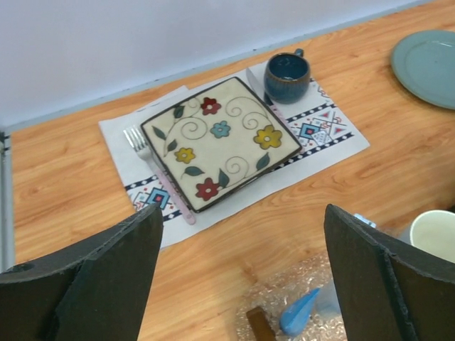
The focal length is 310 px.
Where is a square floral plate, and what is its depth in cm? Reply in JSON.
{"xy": [220, 140], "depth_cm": 54.2}
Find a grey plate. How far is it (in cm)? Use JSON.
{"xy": [450, 70], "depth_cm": 61.2}
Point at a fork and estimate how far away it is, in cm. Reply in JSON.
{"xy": [132, 133], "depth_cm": 55.8}
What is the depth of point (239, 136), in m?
0.545
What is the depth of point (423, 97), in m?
0.570
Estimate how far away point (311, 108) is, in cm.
58.6
